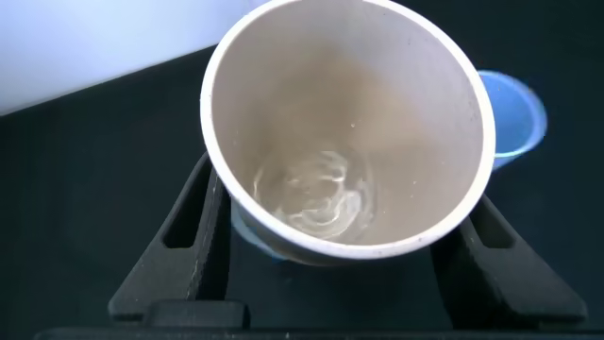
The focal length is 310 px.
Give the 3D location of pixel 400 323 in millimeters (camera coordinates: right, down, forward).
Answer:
(92, 136, 266)

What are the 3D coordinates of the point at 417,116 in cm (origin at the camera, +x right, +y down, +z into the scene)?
(4.2, -1.8, 10.5)

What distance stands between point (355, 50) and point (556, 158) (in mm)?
333

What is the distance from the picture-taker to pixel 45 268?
0.307 meters

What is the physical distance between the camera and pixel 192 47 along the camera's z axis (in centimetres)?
40.1

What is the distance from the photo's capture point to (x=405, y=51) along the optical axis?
96 millimetres

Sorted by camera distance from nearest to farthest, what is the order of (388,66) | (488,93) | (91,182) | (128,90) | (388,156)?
1. (388,66)
2. (388,156)
3. (488,93)
4. (91,182)
5. (128,90)

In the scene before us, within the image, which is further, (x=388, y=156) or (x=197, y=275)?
(x=388, y=156)

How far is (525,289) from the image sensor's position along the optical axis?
67mm

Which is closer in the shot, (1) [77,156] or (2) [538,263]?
(2) [538,263]

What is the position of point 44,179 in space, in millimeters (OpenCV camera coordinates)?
(-288, 13, 346)

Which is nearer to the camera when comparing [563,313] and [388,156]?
[563,313]

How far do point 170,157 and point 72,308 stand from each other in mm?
174

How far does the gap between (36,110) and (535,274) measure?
50.5cm

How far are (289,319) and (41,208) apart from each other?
29.7 centimetres

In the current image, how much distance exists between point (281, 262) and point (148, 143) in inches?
8.23

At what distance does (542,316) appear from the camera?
64 mm

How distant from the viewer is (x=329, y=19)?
0.097 metres

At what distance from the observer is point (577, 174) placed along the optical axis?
311mm

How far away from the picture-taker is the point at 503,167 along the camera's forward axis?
1.042ft

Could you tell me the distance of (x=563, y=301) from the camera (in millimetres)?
65

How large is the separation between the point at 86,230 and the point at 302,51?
328 millimetres

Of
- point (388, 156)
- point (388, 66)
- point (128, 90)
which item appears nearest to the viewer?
point (388, 66)
